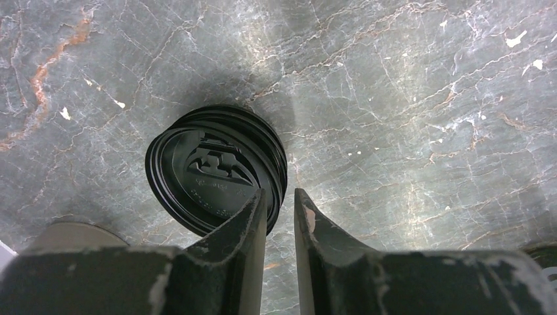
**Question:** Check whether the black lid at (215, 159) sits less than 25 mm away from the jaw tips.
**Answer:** No.

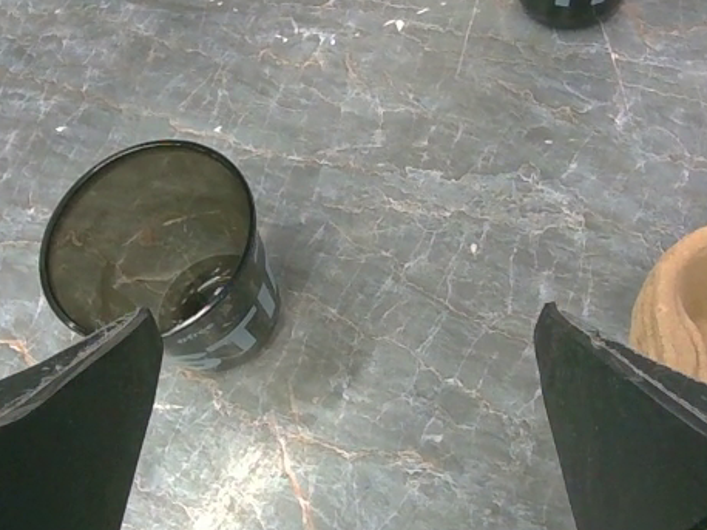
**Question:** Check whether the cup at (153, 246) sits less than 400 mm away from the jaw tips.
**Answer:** Yes.

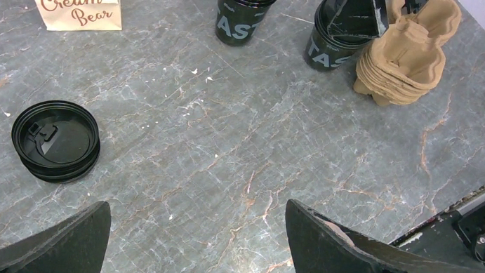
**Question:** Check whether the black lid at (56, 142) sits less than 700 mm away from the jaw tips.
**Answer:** Yes.

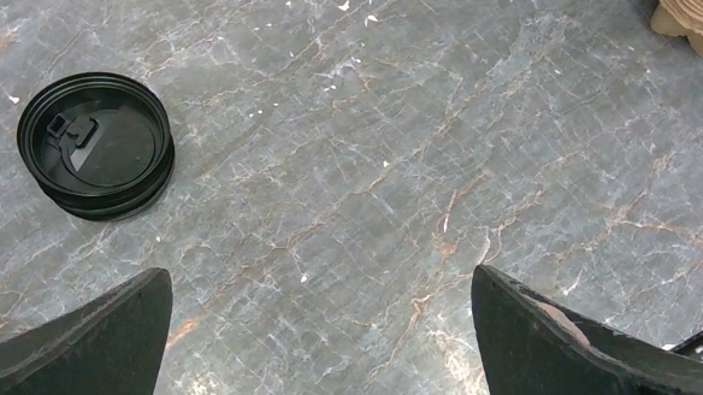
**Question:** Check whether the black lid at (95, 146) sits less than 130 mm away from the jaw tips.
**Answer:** No.

